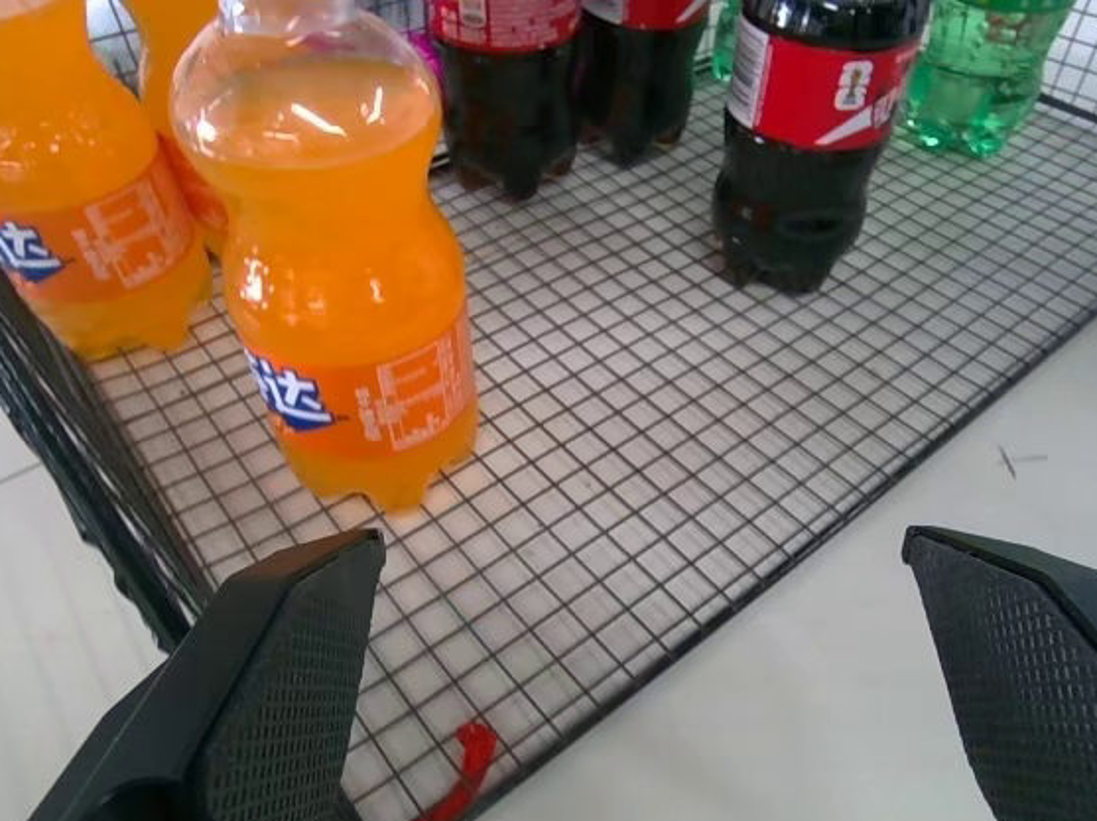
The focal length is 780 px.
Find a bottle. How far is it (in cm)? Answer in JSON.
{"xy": [306, 107], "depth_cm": 15.6}
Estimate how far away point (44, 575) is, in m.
0.230
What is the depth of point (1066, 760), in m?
0.071
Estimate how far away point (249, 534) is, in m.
0.243
